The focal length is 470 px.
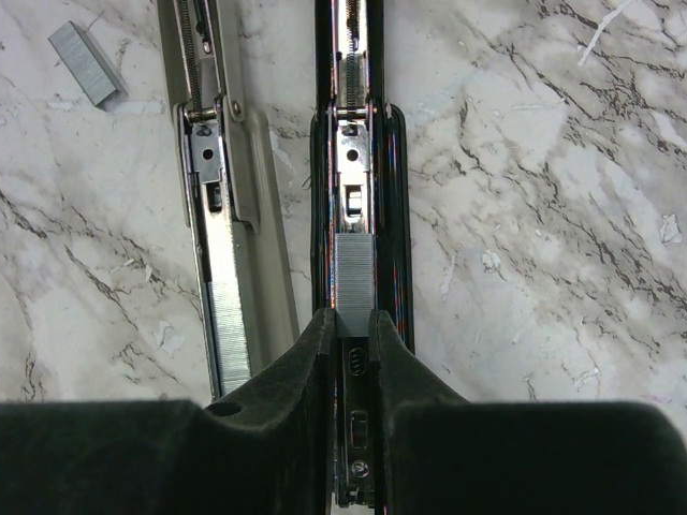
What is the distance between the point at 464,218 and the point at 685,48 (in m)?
0.105

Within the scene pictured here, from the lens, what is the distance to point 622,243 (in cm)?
17.2

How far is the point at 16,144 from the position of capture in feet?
0.700

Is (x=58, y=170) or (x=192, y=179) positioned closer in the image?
(x=192, y=179)

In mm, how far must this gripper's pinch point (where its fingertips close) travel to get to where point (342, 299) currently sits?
9

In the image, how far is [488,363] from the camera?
0.595 ft

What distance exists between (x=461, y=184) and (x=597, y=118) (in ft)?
0.189

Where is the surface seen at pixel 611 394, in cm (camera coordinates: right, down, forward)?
(10.5, 5.3, 17.4)

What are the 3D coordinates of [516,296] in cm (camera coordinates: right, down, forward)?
(6.8, 1.5, 17.9)

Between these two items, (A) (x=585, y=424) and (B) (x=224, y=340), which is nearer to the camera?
(A) (x=585, y=424)

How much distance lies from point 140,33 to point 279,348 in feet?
0.477

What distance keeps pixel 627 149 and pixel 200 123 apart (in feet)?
0.526

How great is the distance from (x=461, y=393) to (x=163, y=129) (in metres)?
0.165

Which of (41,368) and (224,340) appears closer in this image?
(224,340)

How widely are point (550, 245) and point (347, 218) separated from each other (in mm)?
81

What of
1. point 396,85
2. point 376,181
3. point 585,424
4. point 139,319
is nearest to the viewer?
point 585,424

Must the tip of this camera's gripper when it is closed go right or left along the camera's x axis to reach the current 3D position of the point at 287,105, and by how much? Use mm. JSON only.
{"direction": "left", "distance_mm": 28}

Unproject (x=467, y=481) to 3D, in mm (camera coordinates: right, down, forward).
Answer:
(8, 15, 30)

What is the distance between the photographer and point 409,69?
0.604 feet

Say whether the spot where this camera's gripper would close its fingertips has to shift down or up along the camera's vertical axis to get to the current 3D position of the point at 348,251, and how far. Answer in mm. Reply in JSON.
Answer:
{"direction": "up", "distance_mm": 22}

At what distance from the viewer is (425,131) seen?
0.183m

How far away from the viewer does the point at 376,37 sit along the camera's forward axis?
0.165 meters

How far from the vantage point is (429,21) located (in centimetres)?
18.2

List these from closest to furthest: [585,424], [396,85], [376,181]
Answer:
[585,424]
[376,181]
[396,85]

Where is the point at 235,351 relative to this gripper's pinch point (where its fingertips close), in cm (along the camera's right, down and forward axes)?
(-4.3, 1.4, 2.1)

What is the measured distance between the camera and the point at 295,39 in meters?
0.191

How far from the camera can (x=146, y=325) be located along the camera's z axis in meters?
0.205
